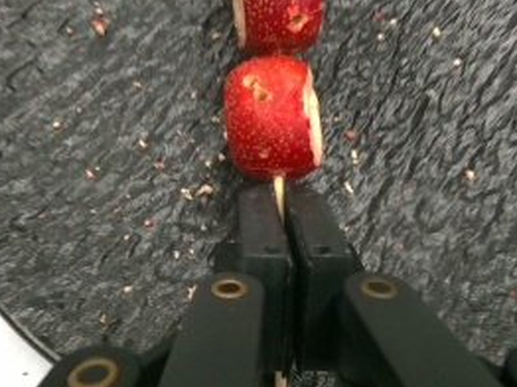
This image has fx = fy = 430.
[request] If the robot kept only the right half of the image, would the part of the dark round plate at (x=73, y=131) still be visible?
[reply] No.
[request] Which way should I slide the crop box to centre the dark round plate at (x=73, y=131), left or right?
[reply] Left.
